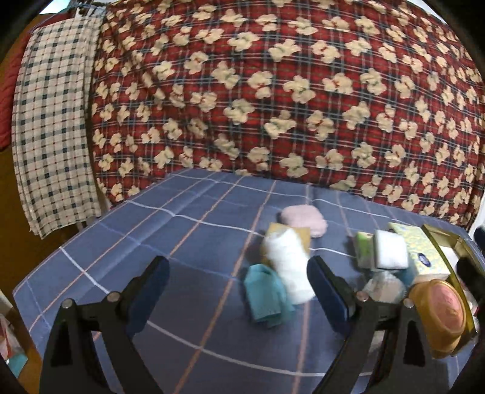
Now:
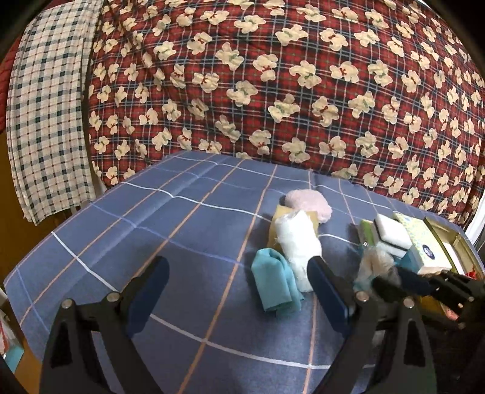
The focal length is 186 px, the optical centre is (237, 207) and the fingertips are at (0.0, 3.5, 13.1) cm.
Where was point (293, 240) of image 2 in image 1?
[282, 257]
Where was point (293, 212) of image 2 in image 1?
[283, 229]
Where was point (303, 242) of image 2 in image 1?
[291, 258]
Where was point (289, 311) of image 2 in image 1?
[279, 322]
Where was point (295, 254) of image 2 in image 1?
[284, 269]
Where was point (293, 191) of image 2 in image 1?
[289, 207]
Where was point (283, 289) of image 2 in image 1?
[273, 302]
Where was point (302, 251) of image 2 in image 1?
[290, 267]
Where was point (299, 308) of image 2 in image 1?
[289, 319]
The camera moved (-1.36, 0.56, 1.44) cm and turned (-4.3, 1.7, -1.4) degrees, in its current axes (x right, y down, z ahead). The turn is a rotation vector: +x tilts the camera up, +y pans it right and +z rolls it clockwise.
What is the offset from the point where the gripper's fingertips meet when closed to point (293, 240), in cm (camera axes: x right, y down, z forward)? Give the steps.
Match in image 1: (282, 257)
Lens distortion: small
With the camera's turn undone = (282, 257) rotated by (4.3, -1.7, 1.4) degrees = (274, 243)
Shift in x = 274 − 293 = -19 px
Pixels from centre = 274 − 237 = 37 px
Depth = (focal length × move right − pixels from centre × move ahead) ÷ shift = (186 × (-1.36) − 37 × 1.44) ÷ (-19) = (-252.96 − 53.28) ÷ (-19) = -306.24 ÷ (-19) = 16.1 cm
Right of the camera ≈ 5.1 cm
Down from the camera ≈ 3.0 cm
Offset = (right, down, depth) − fingertips = (5.1, 3.0, 16.1) − (0.0, 3.5, 13.1) = (5.1, -0.5, 3.0) cm
Between the fingers? no
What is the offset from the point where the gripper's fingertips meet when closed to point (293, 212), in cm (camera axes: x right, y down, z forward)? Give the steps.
Match in image 1: (283, 229)
Lens distortion: too large to triangulate
Depth by eye ≈ 16.4 cm
Right of the camera ≈ 5.2 cm
Down from the camera ≈ 0.4 cm
Offset = (right, down, depth) − fingertips = (5.2, 0.4, 16.4) − (0.0, 3.5, 13.1) = (5.2, -3.1, 3.3) cm
Between the fingers? no
